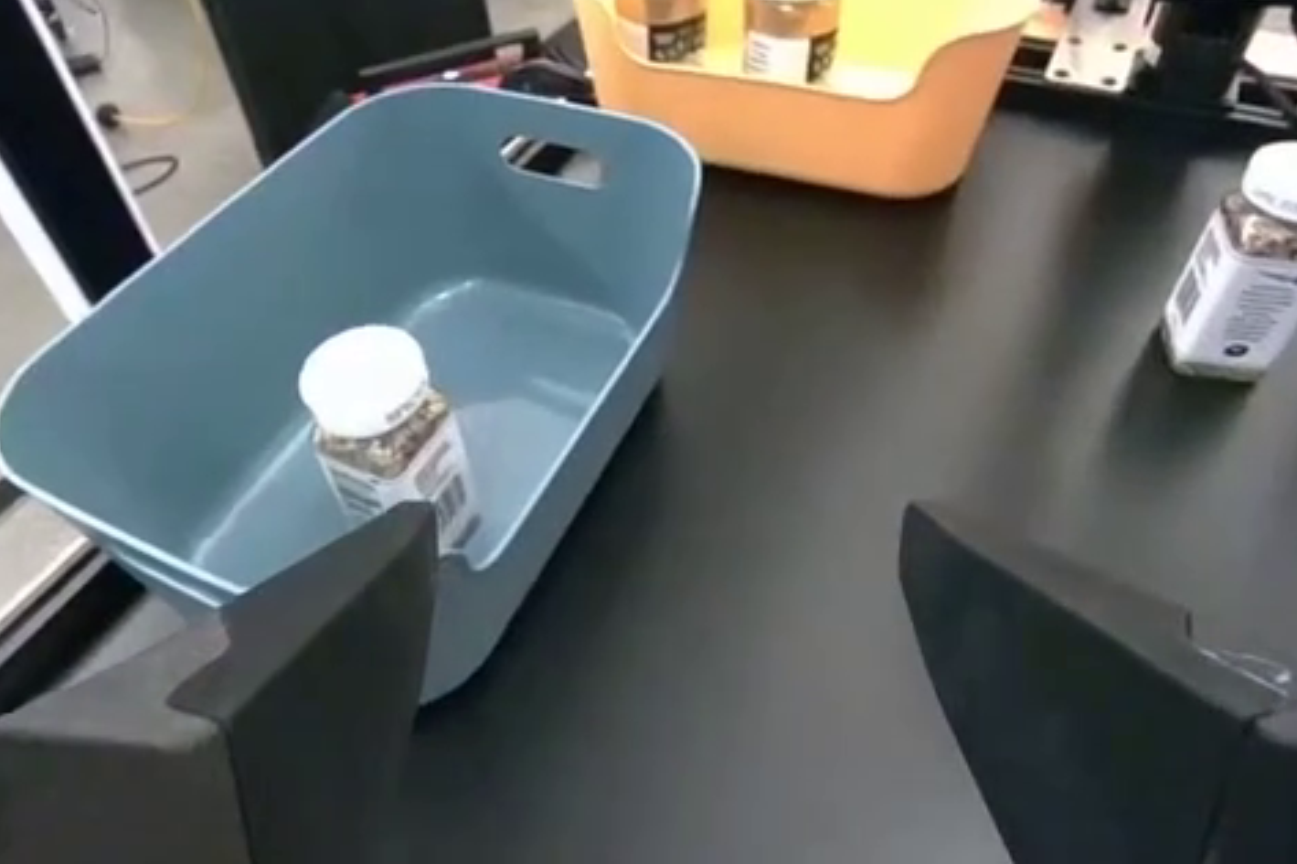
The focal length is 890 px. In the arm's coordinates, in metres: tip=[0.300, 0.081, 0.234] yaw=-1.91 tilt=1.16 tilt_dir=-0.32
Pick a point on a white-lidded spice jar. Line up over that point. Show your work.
White-lidded spice jar: pixel (393, 456)
Where the gripper would land: below the picture
Error right in the picture ≈ -0.091 m
Error up in the picture ≈ 0.152 m
Picture right, in the arm's axes = (cos(yaw), sin(yaw)) = (cos(-1.91), sin(-1.91)) = (-0.333, -0.943)
Picture up, in the arm's axes = (-sin(yaw), cos(yaw)) = (0.943, -0.333)
Move = error right × picture right + error up × picture up = -0.091 × (-0.333, -0.943) + 0.152 × (0.943, -0.333) = (0.174, 0.035) m
Goal = tip + move = (0.300, 0.081) + (0.174, 0.035) = (0.474, 0.116) m
Distance to move = √(0.174² + 0.035²) = 0.177 m
Already lined up (within 0.02 m)? 0.177 ≥ 0.02, so no
